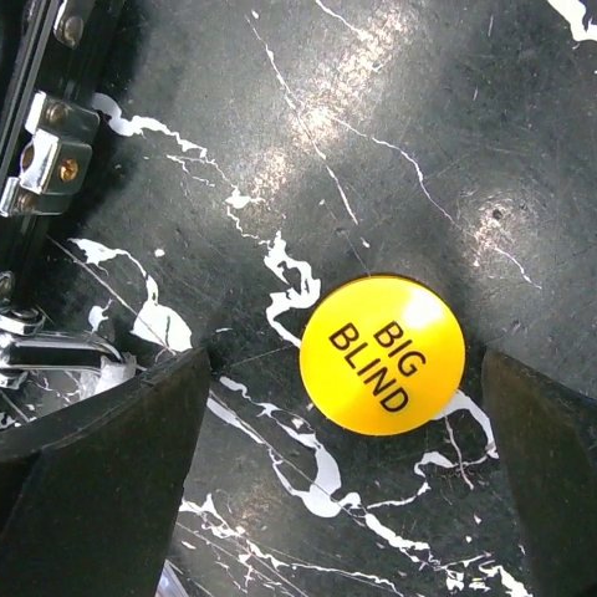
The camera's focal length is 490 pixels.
Query: Would a move to the left bring the gripper in line with the yellow button near (383, 348)?
Result: nope
Query: Depth to the yellow button near (383, 348), please. Measure in cm. Don't use digits.
Result: fifteen centimetres
